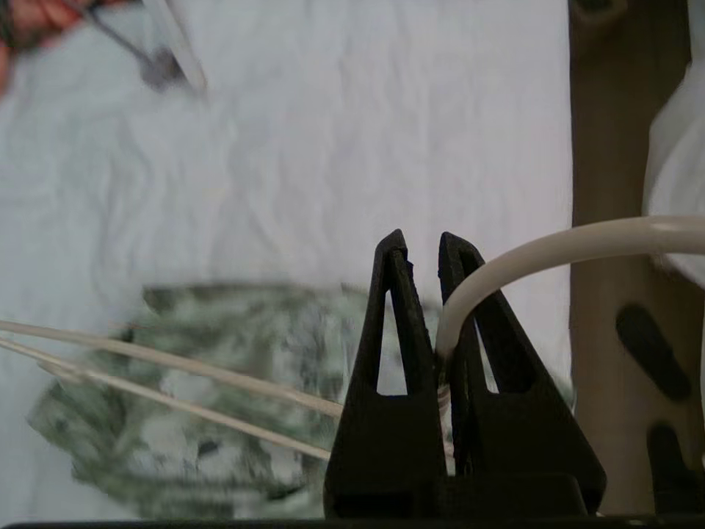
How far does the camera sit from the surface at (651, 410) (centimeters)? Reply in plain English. Looking through the camera, the surface at (651, 410) is about 113 centimeters away.
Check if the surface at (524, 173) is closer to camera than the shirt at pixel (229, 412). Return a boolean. False
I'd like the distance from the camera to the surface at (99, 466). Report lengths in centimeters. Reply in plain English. The distance from the camera to the surface at (99, 466) is 45 centimeters.
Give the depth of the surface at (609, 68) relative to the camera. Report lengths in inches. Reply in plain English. The camera is separated from the surface at (609, 68) by 55 inches.
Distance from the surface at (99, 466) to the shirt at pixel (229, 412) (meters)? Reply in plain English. Going straight from the shirt at pixel (229, 412) to the surface at (99, 466) covers 0.13 meters.
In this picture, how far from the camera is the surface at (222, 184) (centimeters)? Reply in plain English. The surface at (222, 184) appears at a camera distance of 58 centimeters.
